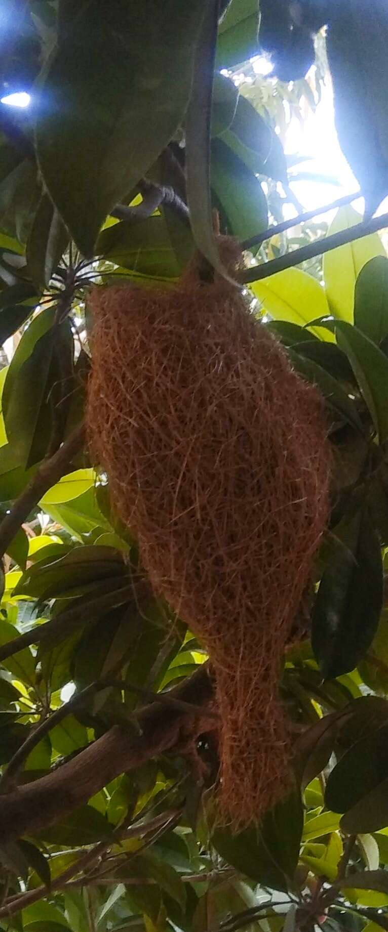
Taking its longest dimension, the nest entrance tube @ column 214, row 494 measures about 11 inches.
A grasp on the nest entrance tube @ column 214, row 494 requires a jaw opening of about 4 inches.
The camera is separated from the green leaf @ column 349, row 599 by 24 inches.
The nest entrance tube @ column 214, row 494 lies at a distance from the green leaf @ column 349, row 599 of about 6 inches.
